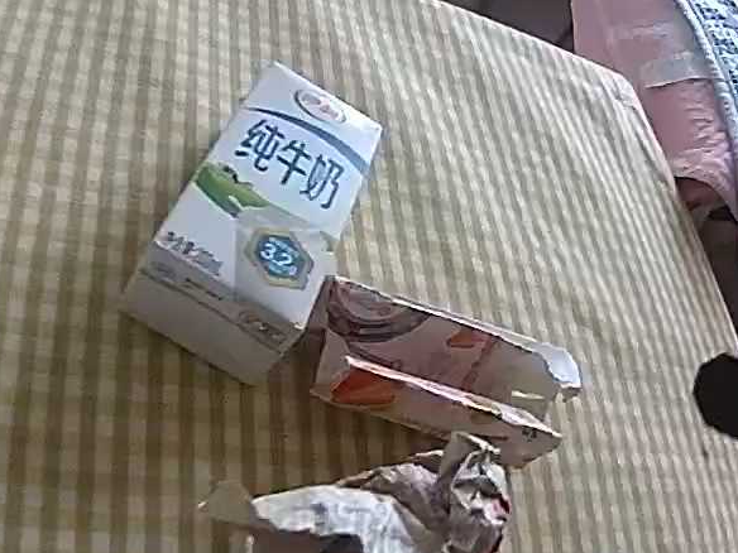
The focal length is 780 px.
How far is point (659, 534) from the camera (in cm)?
29.8
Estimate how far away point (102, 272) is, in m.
0.256
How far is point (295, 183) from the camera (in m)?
0.256
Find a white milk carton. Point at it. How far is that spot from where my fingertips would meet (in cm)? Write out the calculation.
Where the fingertips would meet: at (262, 550), depth ≈ 13.1 cm
White milk carton: at (238, 263), depth ≈ 22.9 cm
Forward = object depth - fingertip depth = 22.9 - 13.1 = 9.8 cm
Right of the fingertips ≈ -0.7 cm
Down from the fingertips ≈ -6.0 cm
Straight-line distance = √(forward² + right² + down²) = √(9.8² + (-0.7)² + (-6.0)²) = 11.5 cm
